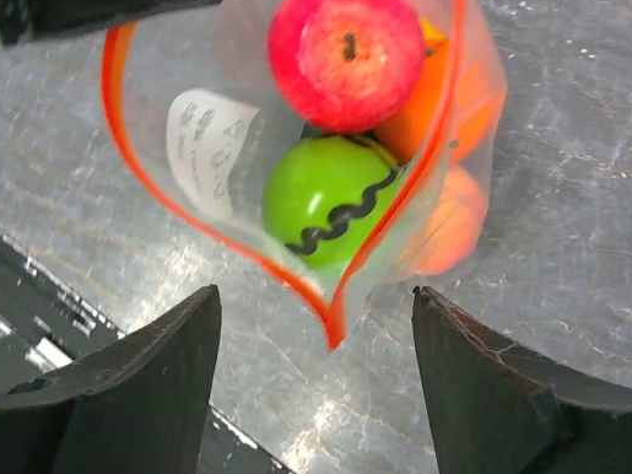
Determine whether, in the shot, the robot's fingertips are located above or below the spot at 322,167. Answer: below
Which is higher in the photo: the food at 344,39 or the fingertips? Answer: the food at 344,39
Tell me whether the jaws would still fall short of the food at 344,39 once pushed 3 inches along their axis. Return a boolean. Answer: true
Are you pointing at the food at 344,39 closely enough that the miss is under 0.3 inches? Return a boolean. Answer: false
